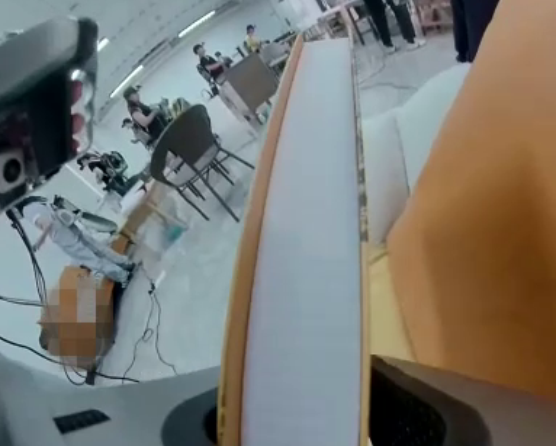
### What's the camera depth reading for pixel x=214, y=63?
Around 3.86 m.

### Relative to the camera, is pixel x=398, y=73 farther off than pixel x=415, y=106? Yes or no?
Yes.

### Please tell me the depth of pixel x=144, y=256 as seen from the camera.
Maybe 2.49 m.

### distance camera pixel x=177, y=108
About 1.89 m from the camera.

